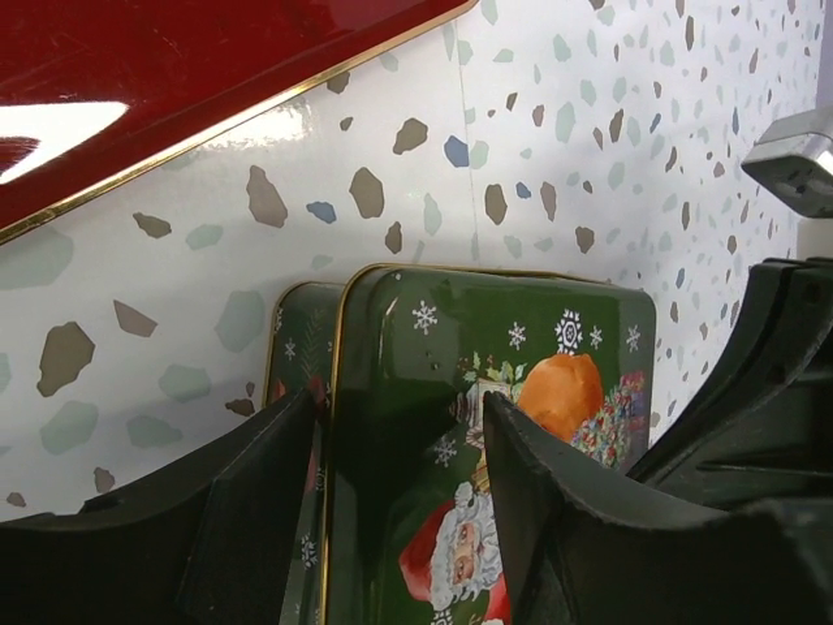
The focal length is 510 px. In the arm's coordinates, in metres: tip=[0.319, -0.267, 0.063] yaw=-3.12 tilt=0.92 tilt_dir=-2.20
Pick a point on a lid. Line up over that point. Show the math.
Lid: at (521, 326)
Spot straight below the gripper: (396, 400)
Gap right in the image ≈ 0.045 m
Gap up in the image ≈ 0.019 m
Image right, in the arm's axes = (cos(yaw), sin(yaw)) = (cos(-3.12), sin(-3.12)) = (-1.000, -0.022)
Image up, in the arm's axes = (-sin(yaw), cos(yaw)) = (0.022, -1.000)
Move = gap right × image right + gap up × image up = 0.045 × (-1.000, -0.022) + 0.019 × (0.022, -1.000) = (-0.045, -0.020) m
Goal = tip + move = (0.319, -0.267) + (-0.045, -0.020) = (0.274, -0.287) m
Distance to move = √((-0.045)² + (-0.020)²) = 0.049 m
Lined up to begin with (within 0.02 m)? 0.049 ≥ 0.02, so no
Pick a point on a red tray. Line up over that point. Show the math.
Red tray: at (155, 64)
Spot straight below the gripper: (396, 400)
Gap right in the image ≈ -0.049 m
Gap up in the image ≈ 0.094 m
Image right, in the arm's axes = (cos(yaw), sin(yaw)) = (cos(-3.12), sin(-3.12)) = (-1.000, -0.022)
Image up, in the arm's axes = (-sin(yaw), cos(yaw)) = (0.022, -1.000)
Move = gap right × image right + gap up × image up = -0.049 × (-1.000, -0.022) + 0.094 × (0.022, -1.000) = (0.051, -0.093) m
Goal = tip + move = (0.319, -0.267) + (0.051, -0.093) = (0.370, -0.360) m
Distance to move = √(0.051² + (-0.093)²) = 0.106 m
Lined up to begin with (within 0.02 m)? 0.106 ≥ 0.02, so no
